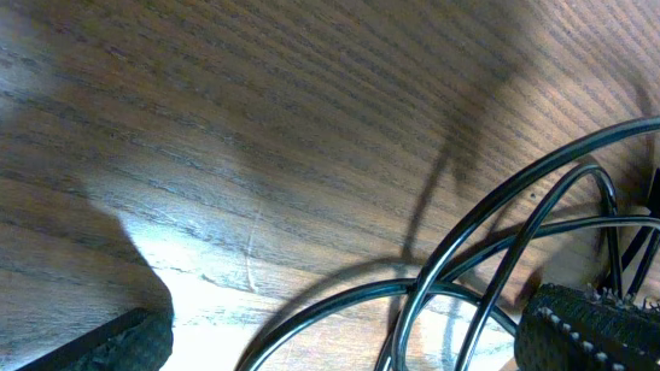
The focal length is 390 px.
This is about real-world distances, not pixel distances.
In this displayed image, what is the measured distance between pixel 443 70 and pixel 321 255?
61mm

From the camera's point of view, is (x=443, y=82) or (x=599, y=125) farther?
(x=599, y=125)

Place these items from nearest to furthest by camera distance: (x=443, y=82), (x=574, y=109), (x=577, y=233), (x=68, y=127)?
1. (x=68, y=127)
2. (x=443, y=82)
3. (x=574, y=109)
4. (x=577, y=233)

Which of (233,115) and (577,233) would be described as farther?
(577,233)

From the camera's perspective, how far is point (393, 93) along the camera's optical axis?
101 millimetres

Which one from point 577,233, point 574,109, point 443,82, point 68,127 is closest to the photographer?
point 68,127

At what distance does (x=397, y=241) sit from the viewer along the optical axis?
12.0cm

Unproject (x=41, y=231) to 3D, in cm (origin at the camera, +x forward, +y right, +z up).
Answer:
(8.0, -5.8, -0.9)

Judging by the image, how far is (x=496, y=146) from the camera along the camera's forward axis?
12.3cm

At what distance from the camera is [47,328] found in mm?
87

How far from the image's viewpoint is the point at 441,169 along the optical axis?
0.383ft

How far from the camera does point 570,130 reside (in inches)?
5.30

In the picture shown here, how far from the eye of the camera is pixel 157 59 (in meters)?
0.078

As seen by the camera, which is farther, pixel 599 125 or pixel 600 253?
pixel 600 253

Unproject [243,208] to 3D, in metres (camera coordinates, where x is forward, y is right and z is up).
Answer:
(0.096, -0.021, -0.006)

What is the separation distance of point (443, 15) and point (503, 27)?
0.022 metres

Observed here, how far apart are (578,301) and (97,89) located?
155mm

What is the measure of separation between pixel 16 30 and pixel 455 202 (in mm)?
113

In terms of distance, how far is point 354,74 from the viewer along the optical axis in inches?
3.75

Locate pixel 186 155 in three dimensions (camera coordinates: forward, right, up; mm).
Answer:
(86, -31, 6)

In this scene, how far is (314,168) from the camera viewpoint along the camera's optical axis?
0.099m

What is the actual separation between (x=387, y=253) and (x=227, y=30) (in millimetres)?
76

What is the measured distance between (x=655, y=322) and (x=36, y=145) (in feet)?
0.568
